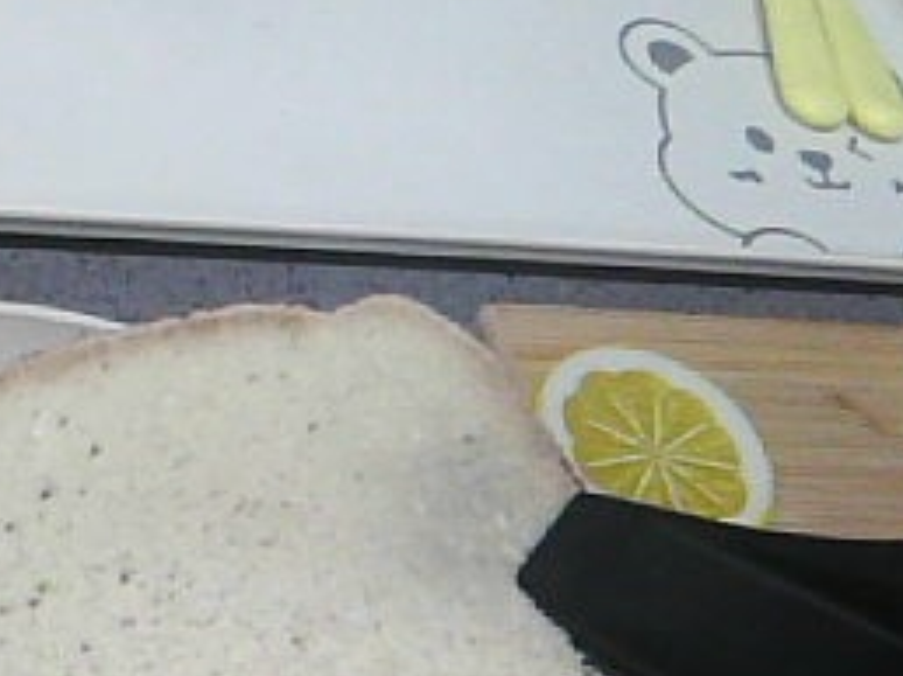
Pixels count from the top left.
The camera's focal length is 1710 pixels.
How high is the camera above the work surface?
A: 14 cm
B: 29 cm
B: 29 cm

